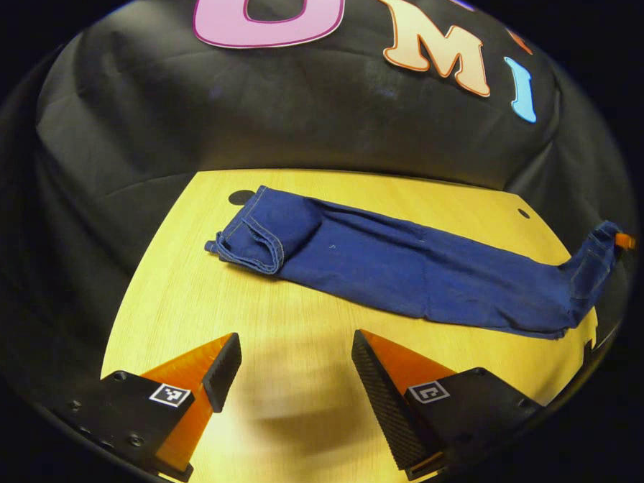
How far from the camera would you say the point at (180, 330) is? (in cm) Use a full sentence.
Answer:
From where the picture was taken, the point at (180, 330) is about 16.5 centimeters away.
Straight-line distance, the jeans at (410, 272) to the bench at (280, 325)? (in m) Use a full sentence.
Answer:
Taking depth into account, the jeans at (410, 272) and the bench at (280, 325) are 0.161 meters apart.
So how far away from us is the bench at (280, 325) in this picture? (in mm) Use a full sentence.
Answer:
The distance from the camera to the bench at (280, 325) is 187 millimeters.
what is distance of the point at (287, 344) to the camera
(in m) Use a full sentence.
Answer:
The point at (287, 344) sits 0.175 meters from the camera.
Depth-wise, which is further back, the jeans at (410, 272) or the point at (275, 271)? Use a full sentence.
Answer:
From the camera's viewpoint, the farther of the jeans at (410, 272) and the point at (275, 271) is the jeans at (410, 272).
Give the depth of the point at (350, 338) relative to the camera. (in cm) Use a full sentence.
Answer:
From the lens, the point at (350, 338) is about 18.8 centimeters away.
